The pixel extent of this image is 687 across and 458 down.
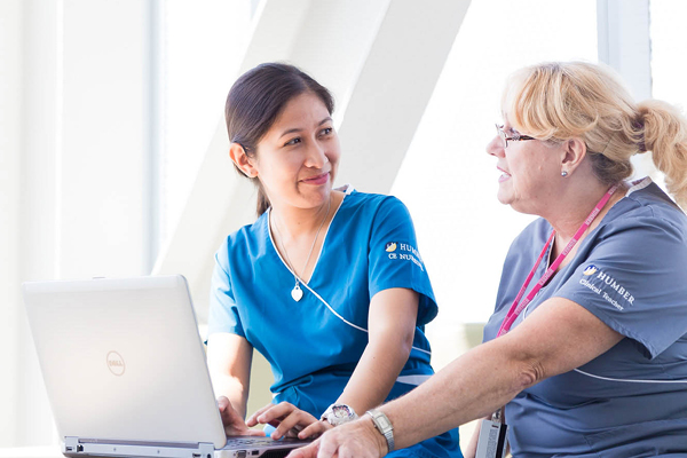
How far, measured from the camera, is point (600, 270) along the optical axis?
1.38m

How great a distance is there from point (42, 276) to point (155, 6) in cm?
149

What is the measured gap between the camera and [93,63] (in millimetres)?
3639

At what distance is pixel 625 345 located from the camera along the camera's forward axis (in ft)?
4.67

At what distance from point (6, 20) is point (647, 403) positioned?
333 centimetres

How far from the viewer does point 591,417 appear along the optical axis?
1.47 meters

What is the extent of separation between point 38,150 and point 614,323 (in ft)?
10.0

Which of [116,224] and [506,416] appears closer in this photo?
[506,416]

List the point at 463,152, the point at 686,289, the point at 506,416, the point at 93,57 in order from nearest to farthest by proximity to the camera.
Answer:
the point at 686,289 → the point at 506,416 → the point at 463,152 → the point at 93,57

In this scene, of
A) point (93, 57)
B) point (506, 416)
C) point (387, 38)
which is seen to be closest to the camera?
point (506, 416)

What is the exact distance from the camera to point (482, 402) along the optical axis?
1305 mm

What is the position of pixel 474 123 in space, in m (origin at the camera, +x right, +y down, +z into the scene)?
(0.51, -0.41, 3.06)

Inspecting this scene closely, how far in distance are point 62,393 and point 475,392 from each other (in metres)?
0.76

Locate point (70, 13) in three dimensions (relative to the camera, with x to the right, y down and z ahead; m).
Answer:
(-1.24, -0.98, 3.56)

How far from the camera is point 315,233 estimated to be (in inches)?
75.7

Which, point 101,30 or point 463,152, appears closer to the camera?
point 463,152

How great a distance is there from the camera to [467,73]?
314cm

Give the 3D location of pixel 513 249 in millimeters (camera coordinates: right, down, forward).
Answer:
(401, 47, 1852)

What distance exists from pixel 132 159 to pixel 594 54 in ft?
7.24

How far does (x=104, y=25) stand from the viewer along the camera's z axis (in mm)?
3709

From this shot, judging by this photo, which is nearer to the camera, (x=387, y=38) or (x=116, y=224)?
(x=387, y=38)

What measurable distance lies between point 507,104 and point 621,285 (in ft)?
1.59

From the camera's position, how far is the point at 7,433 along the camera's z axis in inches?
143
